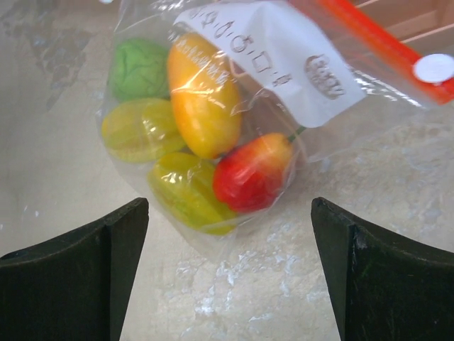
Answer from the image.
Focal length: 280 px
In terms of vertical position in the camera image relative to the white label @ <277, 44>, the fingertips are further down.
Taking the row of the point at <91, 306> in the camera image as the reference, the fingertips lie above it.
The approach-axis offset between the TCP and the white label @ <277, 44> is 2.9 in.
